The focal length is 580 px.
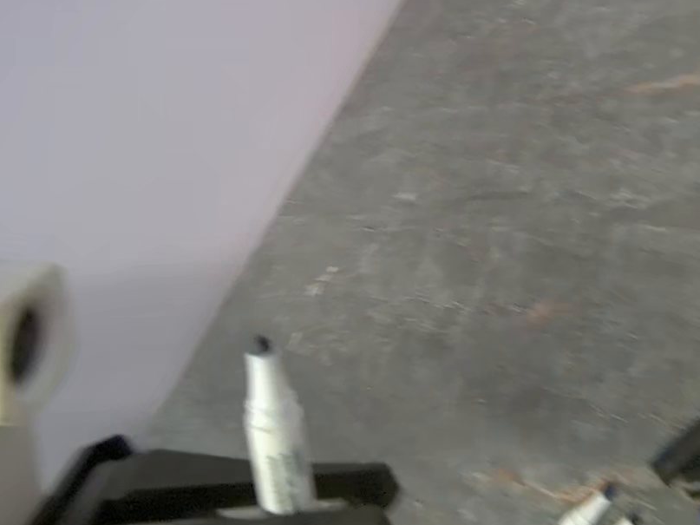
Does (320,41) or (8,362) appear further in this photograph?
(320,41)

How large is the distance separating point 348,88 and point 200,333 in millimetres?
319

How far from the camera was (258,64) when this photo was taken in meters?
0.710

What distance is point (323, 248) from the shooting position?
0.613 metres

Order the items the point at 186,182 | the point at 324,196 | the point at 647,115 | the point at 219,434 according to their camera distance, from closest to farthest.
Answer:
the point at 647,115, the point at 219,434, the point at 324,196, the point at 186,182

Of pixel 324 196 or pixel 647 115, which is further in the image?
pixel 324 196

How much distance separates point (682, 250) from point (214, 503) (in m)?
0.262

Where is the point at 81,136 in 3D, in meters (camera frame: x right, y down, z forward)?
(-0.240, -0.115, 0.663)

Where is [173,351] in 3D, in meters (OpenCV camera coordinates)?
(-0.178, 0.089, 0.743)

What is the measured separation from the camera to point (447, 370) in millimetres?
416

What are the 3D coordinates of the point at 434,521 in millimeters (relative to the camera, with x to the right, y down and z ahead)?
(55, 152, 375)

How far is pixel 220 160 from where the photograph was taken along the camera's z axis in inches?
28.17

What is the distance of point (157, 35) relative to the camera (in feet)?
2.190

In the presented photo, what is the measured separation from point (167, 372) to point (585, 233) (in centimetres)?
52.6

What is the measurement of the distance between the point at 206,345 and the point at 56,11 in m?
0.326

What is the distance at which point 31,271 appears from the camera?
7.10 inches

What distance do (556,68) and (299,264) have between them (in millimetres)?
316

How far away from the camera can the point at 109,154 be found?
67.5cm

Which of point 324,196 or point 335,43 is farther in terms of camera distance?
point 335,43

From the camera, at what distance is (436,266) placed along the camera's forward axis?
472mm

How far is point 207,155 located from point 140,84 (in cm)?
8.7

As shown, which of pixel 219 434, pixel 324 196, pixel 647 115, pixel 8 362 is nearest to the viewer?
pixel 8 362

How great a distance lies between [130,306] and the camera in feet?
2.350
